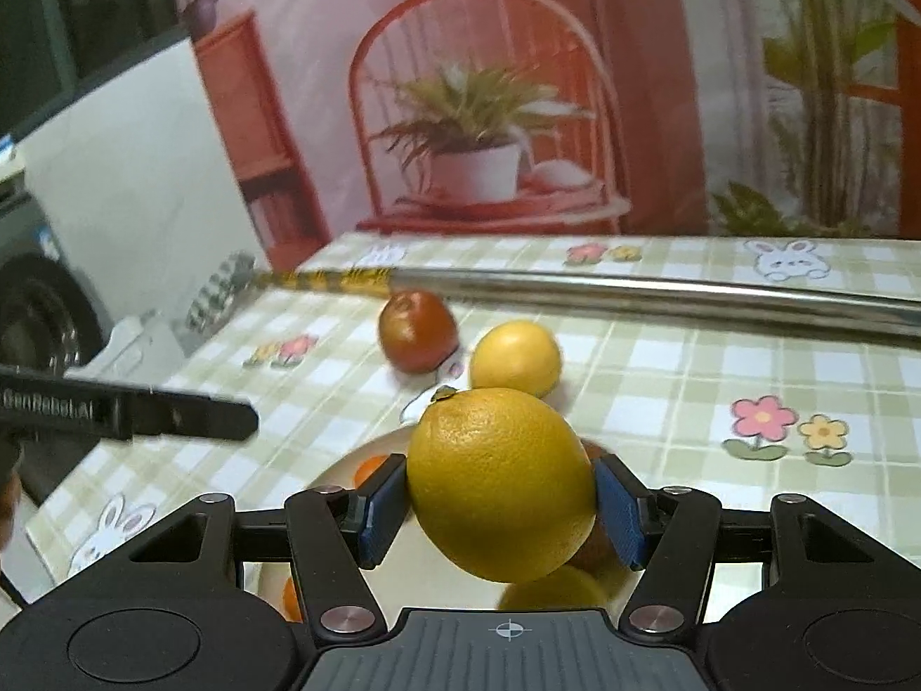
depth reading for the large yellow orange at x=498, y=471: 11 cm.
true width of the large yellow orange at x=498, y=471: 4 cm.
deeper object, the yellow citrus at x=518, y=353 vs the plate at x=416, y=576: The yellow citrus.
